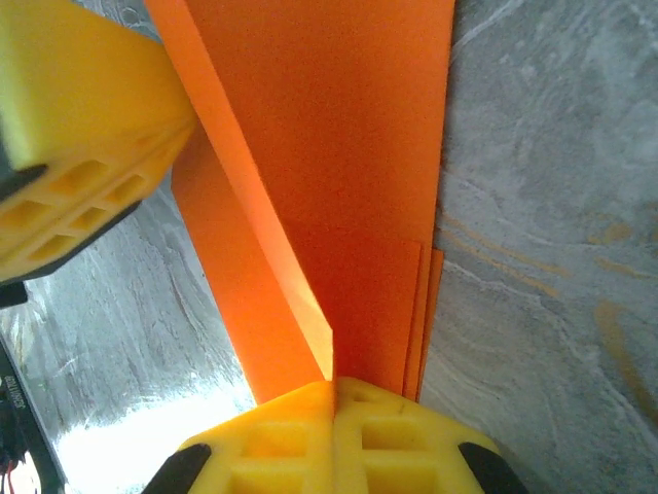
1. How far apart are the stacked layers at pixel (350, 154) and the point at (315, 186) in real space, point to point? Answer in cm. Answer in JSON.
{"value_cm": 1.0}
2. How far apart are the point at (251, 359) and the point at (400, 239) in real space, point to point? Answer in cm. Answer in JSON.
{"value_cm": 6.4}
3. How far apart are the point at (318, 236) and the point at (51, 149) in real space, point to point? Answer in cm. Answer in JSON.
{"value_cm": 5.0}
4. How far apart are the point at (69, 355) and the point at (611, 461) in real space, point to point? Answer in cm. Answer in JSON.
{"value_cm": 27.1}
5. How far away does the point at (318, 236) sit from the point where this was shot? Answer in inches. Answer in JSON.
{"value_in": 3.4}
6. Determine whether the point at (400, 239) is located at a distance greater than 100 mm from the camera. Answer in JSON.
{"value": false}
